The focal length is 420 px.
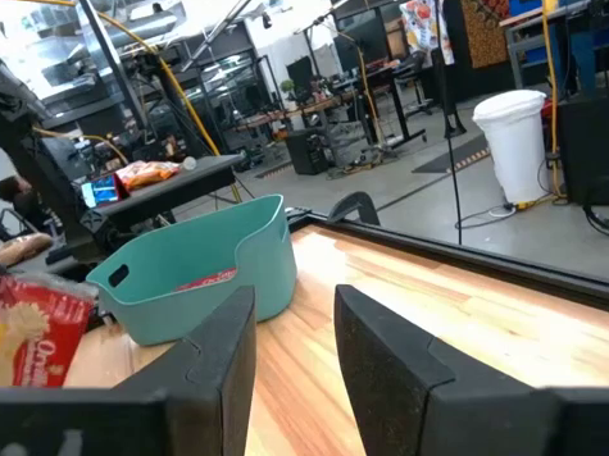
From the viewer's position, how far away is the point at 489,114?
7.876 ft

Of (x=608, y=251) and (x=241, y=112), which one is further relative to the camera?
(x=241, y=112)

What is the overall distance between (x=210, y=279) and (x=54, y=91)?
482.6 cm

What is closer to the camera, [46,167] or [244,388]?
[244,388]

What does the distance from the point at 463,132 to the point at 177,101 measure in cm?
385.4

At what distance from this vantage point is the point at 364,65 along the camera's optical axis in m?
3.884

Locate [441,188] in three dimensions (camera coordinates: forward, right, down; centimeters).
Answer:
(323.0, 101.1, -29.2)

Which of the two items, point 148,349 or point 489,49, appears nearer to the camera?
point 148,349

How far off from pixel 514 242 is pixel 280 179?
3.344 m

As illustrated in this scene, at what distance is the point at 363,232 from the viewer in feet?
2.252

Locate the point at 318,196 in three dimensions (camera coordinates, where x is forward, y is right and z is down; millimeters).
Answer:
(4077, 123, -303)

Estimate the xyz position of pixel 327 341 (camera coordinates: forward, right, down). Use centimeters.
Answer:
(45.1, 2.3, 12.2)

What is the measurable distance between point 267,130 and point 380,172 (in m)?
1.958

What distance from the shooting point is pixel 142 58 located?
116.7cm

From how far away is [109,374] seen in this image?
517mm

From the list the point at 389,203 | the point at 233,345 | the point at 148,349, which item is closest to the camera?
the point at 233,345

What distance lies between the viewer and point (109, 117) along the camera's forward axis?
15.558ft

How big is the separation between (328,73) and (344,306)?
505.3cm

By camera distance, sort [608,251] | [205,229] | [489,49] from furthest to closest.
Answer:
1. [489,49]
2. [608,251]
3. [205,229]

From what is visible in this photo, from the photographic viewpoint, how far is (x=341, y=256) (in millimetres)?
642

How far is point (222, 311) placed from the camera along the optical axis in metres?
0.087

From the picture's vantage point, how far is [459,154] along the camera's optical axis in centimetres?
389.5

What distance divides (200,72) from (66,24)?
151.2 cm
